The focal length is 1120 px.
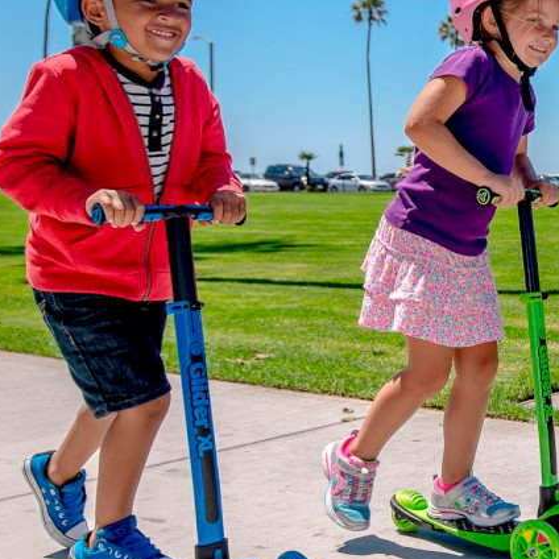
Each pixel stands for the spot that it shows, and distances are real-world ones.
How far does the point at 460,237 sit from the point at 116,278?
3.60 feet

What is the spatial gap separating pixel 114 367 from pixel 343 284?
8.55 metres

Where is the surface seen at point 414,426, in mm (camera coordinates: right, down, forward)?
(600, 653, 4954)

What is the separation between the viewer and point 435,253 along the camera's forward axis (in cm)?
344

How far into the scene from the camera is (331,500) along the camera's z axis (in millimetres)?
3516

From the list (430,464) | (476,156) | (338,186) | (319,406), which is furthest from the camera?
(338,186)

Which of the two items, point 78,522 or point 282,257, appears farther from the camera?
point 282,257

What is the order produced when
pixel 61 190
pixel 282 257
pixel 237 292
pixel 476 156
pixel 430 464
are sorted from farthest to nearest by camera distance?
pixel 282 257 > pixel 237 292 > pixel 430 464 > pixel 476 156 > pixel 61 190

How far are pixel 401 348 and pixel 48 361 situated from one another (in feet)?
7.08

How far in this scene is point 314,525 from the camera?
3.67m

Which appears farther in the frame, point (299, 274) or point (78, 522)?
point (299, 274)

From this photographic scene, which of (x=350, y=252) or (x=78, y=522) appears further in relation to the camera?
(x=350, y=252)

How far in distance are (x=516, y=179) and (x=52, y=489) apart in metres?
1.66

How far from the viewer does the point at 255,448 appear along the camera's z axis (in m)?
4.58

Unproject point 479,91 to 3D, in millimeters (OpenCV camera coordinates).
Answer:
(599, -563, 3329)

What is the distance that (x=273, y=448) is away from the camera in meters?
4.58

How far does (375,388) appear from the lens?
18.4 feet

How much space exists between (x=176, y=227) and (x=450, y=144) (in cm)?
92

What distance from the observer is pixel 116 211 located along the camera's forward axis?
8.44ft

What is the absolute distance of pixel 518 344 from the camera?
696 cm

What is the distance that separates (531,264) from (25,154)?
1518 mm

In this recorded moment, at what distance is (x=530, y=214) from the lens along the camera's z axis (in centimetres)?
343

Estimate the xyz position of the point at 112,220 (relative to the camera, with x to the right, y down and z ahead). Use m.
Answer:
(-0.38, -0.13, 2.57)
